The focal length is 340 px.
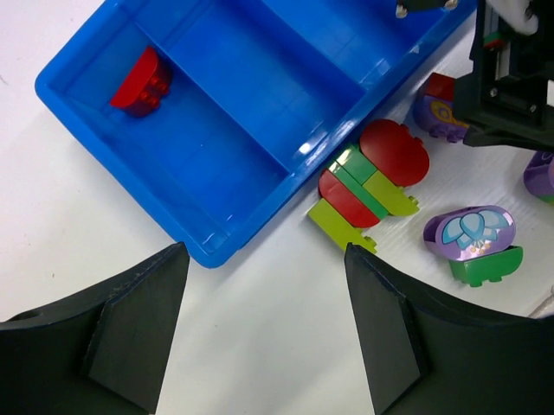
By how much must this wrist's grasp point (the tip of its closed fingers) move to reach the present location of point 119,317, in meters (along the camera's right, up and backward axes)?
(-0.035, -0.010, 0.061)

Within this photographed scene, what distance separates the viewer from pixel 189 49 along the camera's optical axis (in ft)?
1.06

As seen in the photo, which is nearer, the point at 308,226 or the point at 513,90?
the point at 513,90

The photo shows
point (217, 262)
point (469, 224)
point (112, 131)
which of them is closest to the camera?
point (217, 262)

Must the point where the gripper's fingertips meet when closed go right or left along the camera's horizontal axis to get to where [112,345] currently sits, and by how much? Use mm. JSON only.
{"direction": "left", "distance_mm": 35}

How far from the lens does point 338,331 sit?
1.013 ft

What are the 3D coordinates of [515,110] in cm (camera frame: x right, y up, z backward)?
(11.9, 4.9, -17.0)

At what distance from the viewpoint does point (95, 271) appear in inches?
13.07

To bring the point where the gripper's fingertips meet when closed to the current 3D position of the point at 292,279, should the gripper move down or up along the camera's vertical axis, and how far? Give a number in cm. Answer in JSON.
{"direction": "down", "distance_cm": 4.8}

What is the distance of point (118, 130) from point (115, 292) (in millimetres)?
260

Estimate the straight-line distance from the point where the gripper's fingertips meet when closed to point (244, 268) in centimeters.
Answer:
17.6

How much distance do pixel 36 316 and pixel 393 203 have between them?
25.3 centimetres

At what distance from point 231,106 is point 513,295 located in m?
0.30

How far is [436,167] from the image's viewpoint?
30.5 centimetres

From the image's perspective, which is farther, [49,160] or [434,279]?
[49,160]

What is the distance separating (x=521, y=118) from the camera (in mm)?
172

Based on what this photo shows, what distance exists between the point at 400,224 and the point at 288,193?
0.13 metres

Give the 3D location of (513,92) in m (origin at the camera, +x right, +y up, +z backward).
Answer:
(0.116, 0.058, -0.167)

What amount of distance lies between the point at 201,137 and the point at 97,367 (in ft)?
0.88

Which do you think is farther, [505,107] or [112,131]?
[112,131]

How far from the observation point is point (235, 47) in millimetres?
320

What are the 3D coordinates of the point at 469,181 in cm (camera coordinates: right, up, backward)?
(17.0, 2.3, -30.2)

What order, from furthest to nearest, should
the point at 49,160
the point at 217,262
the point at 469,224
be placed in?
1. the point at 49,160
2. the point at 469,224
3. the point at 217,262

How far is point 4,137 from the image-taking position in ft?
1.13

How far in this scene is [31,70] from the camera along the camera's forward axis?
1.124 feet

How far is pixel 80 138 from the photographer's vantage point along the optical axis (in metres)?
0.25

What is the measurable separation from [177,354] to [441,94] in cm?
33.0
